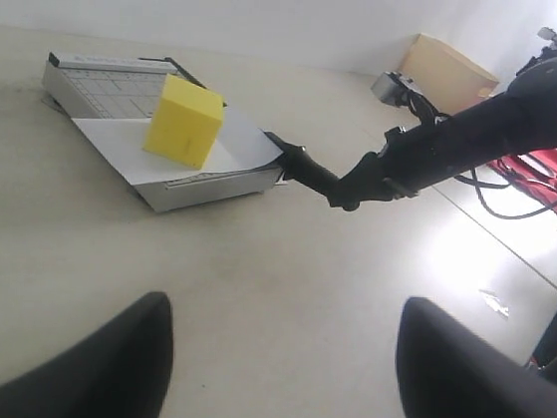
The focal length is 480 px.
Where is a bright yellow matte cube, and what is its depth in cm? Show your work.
Location: (187, 120)
Edges: (173, 160), (199, 86)
Apparent size = sqrt((199 - 173)^2 + (160 - 86)^2) = 78 px
Actual size: about 8.0 cm
Depth = focal length * actual size / apparent size = 480 * 8.0 / 78 = 49.2 cm
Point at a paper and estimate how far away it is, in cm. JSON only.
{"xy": [240, 149], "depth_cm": 56.2}
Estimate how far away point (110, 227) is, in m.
0.426
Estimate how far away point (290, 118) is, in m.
0.815
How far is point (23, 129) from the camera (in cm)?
47.5
